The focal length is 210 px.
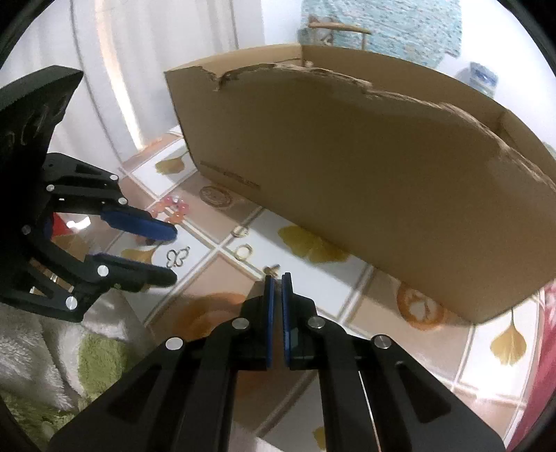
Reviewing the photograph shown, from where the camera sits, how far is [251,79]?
0.085 m

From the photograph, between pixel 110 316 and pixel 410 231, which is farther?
pixel 110 316

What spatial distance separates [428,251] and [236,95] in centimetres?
13.2

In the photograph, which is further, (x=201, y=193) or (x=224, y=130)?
(x=201, y=193)

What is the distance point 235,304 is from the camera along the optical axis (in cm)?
12.3

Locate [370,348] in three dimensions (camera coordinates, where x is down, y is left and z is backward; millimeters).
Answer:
(44, -35, -64)

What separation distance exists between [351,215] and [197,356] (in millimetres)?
101

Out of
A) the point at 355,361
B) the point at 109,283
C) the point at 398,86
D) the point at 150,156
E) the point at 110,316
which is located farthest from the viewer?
the point at 150,156

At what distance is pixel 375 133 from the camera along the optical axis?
2.76 inches

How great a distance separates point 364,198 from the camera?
3.87 inches

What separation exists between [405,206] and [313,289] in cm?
7.3

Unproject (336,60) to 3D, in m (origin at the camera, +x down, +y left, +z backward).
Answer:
(-0.227, -0.082, -0.213)

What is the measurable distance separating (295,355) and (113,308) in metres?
0.143

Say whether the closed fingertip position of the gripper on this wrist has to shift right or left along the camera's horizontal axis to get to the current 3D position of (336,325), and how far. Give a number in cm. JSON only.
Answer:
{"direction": "right", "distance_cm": 2.3}

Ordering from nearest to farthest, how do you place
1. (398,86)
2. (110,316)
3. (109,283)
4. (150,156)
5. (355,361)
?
(355,361) < (109,283) < (110,316) < (398,86) < (150,156)

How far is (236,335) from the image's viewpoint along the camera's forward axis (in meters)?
0.071

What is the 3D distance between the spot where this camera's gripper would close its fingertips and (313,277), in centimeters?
2.4

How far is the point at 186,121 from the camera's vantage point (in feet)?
0.486

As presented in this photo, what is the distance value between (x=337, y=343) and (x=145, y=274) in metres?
0.108

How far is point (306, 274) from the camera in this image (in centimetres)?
13.3

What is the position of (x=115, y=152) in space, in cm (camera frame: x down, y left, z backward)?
(-43.6, 89.8, -89.8)

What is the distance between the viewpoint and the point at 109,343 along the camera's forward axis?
101 mm

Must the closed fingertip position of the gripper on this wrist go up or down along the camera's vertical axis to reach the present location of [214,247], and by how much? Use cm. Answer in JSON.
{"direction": "up", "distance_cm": 2.4}

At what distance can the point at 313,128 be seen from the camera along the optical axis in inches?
3.42

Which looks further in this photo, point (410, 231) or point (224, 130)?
point (224, 130)

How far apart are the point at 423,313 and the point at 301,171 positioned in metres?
0.119

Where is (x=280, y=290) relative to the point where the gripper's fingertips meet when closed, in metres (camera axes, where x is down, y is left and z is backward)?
(0.001, -0.002, 0.002)
